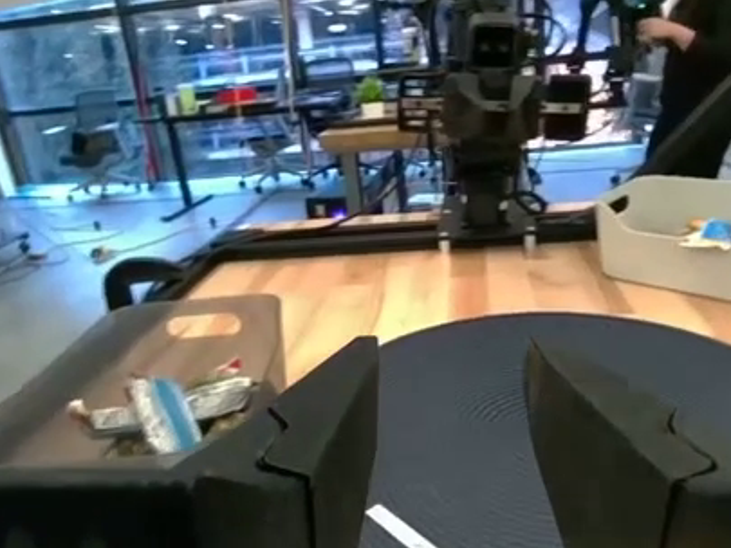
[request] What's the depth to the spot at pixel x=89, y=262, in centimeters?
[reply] 373.0 centimeters, roughly.
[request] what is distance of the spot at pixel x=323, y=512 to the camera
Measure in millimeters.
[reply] 64 millimeters or so.
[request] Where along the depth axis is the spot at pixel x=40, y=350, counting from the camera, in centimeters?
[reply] Looks like 260.8 centimeters.
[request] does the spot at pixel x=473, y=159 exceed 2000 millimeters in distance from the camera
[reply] no
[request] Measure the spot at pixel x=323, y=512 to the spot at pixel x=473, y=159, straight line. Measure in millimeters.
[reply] Estimated: 677 millimeters.
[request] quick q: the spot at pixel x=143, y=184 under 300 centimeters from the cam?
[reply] no
